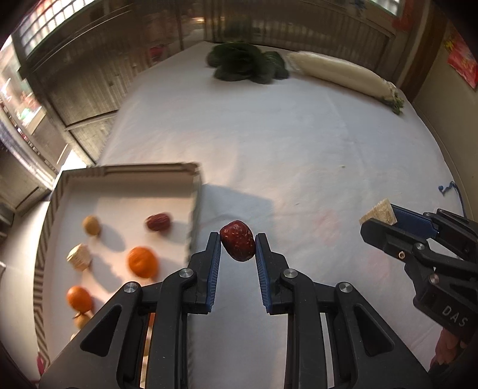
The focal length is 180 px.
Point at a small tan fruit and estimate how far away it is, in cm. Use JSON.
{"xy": [91, 225], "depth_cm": 16.2}
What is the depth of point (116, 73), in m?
0.454
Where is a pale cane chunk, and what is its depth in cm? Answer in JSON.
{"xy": [378, 212], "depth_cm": 10.4}
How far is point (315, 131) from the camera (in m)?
0.252
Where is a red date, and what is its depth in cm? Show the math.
Position in the image: (238, 244)
Endpoints: (229, 223), (248, 260)
Size in the image = √((248 - 229)² + (260 - 223)²) = 42 px
Actual size ≈ 2.8 cm
Depth = focal length × actual size / size in the image = 180 × 2.8 / 42 = 12.0 cm
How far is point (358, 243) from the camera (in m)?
0.175
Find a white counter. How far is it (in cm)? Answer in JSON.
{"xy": [283, 144], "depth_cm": 23.8}
